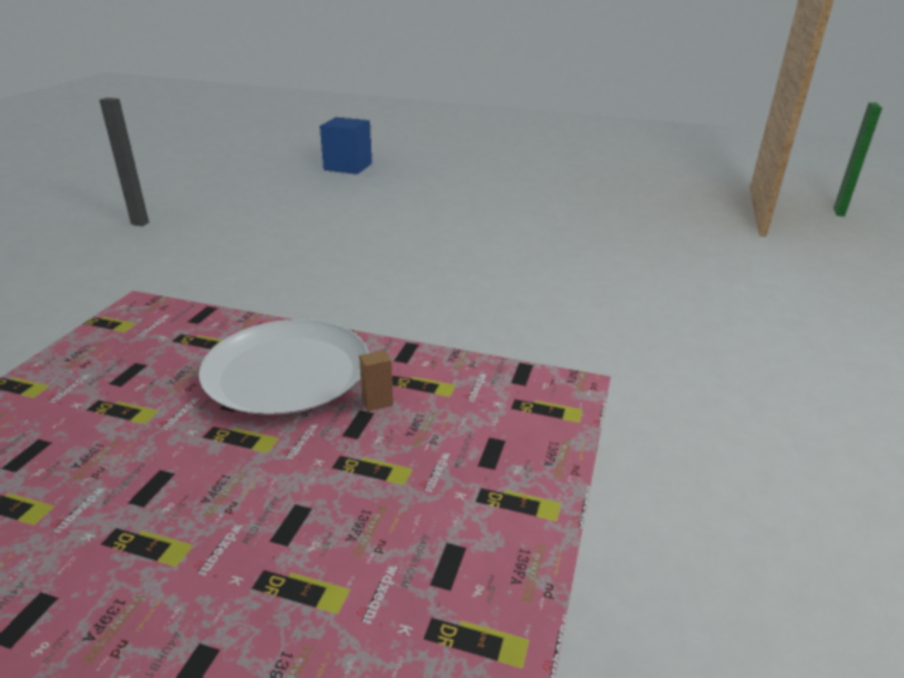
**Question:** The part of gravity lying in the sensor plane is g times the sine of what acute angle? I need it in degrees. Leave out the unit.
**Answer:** 58

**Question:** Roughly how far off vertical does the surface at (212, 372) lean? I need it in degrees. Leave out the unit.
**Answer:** 54

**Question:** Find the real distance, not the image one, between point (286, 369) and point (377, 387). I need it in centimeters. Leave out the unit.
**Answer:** 15

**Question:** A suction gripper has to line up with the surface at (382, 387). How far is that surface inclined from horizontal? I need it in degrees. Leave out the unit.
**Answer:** 90

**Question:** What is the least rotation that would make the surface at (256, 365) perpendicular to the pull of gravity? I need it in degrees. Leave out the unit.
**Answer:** 0

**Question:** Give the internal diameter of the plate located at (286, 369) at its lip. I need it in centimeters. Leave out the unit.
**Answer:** 21

